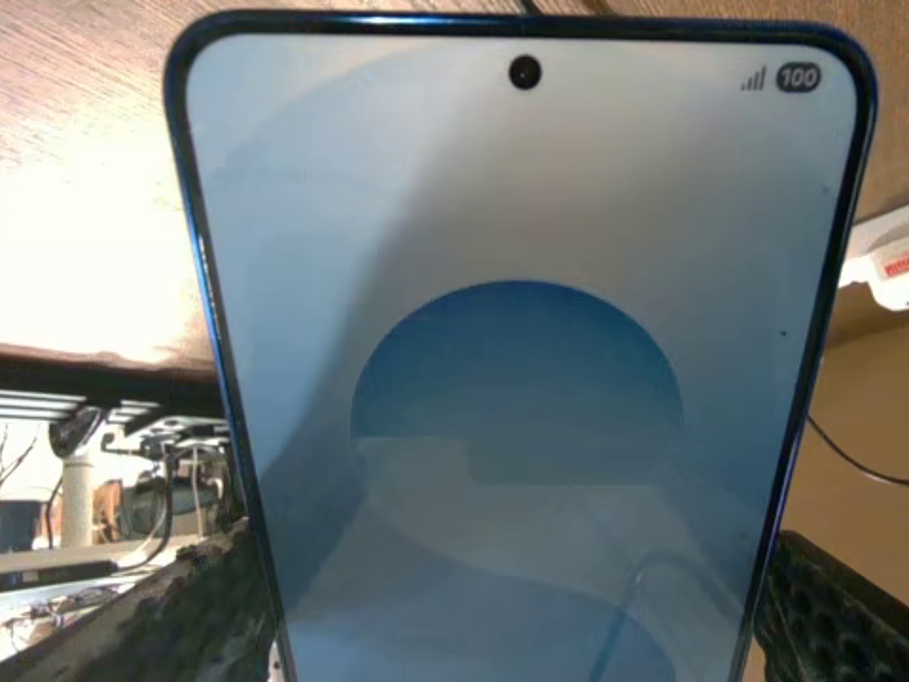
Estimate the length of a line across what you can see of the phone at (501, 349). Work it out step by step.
True span ≈ 7.5 cm
Edge pixels: (215, 344), (817, 356)
Apparent span = √((817 − 215)² + (356 − 344)²) = 602 px
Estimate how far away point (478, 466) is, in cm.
8.4
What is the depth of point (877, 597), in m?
0.071
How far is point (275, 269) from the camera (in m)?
0.071
